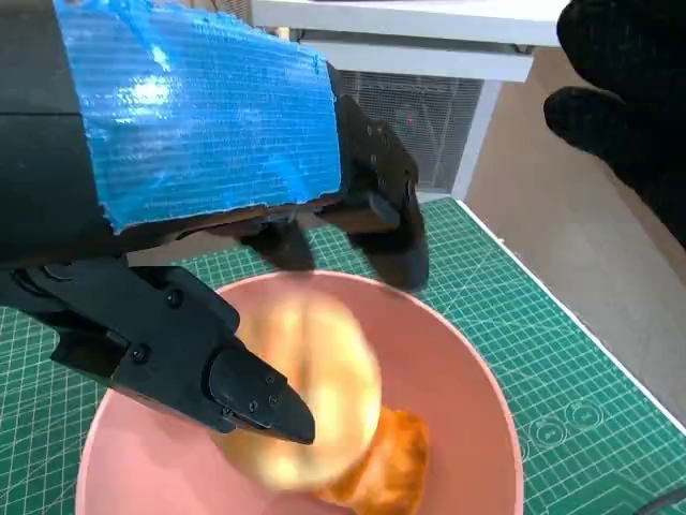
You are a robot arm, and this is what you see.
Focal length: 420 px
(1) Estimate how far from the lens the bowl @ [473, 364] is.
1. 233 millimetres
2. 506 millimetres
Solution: 1
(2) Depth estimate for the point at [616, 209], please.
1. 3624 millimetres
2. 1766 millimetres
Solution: 2
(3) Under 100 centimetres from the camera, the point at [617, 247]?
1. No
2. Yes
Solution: 1
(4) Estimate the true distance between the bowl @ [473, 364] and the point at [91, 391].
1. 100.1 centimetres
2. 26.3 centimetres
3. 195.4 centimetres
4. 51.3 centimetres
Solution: 2
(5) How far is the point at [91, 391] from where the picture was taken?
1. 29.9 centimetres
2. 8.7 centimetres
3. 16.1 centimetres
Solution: 1
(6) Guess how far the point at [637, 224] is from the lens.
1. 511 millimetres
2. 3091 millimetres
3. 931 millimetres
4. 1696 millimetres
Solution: 4
